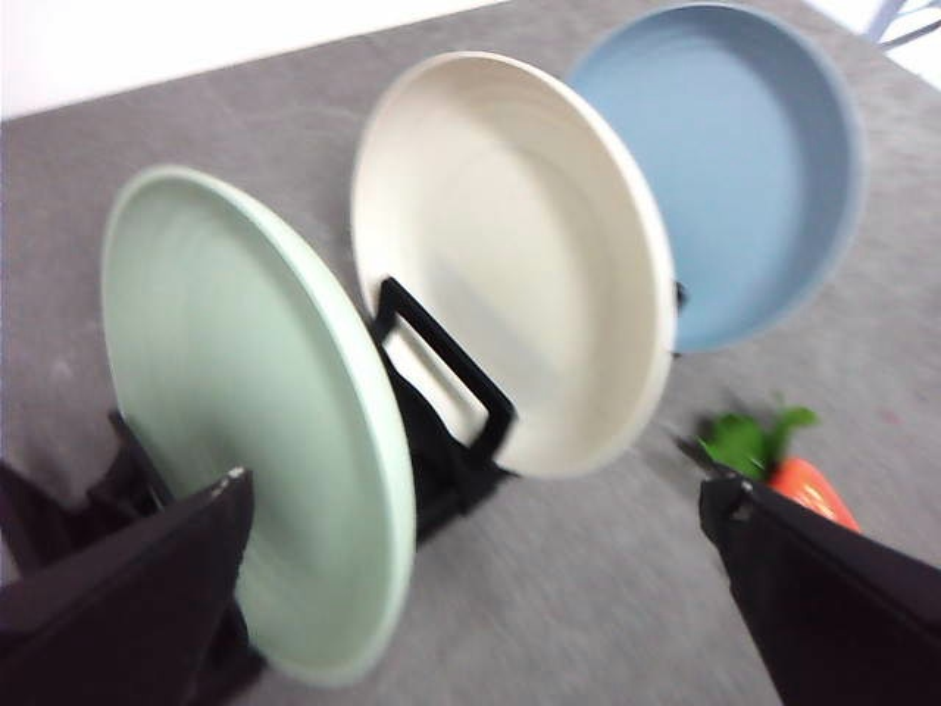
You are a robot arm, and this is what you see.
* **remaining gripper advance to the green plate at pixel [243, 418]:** 5.1 in.
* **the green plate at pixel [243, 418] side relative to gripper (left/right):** Left.
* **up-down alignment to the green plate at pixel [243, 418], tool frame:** Down: 1.9 in.
